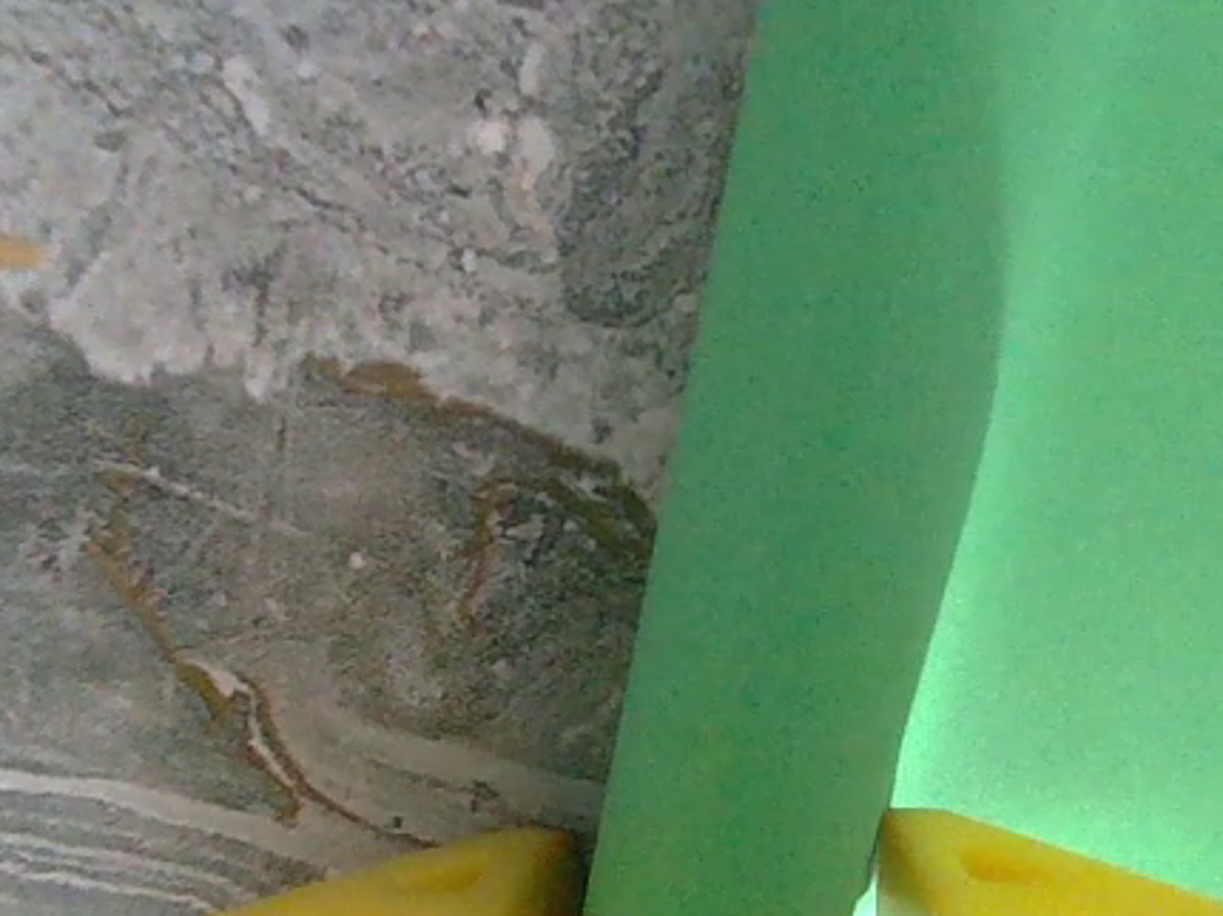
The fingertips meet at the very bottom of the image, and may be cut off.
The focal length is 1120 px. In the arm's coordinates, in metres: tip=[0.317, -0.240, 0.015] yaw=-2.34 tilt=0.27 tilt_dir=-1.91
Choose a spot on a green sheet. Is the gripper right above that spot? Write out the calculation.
Green sheet: at (1156, 197)
Spot straight below the gripper: (709, 873)
Offset right in the picture ≈ 0.033 m
Offset up in the picture ≈ 0.055 m
Picture right, in the arm's axes = (cos(yaw), sin(yaw)) = (cos(-2.34), sin(-2.34)) = (-0.696, -0.718)
Picture up, in the arm's axes = (-sin(yaw), cos(yaw)) = (0.718, -0.696)
Move = offset right * picture right + offset up * picture up = 0.033 * (-0.696, -0.718) + 0.055 * (0.718, -0.696) = (0.017, -0.062) m
New position = tip + move = (0.317, -0.240) + (0.017, -0.062) = (0.334, -0.302) m
Length of the move = sqrt(0.017^2 + (-0.062)^2) = 0.064 m
Lined up (within 0.02 m)? 0.064 >= 0.02, so no
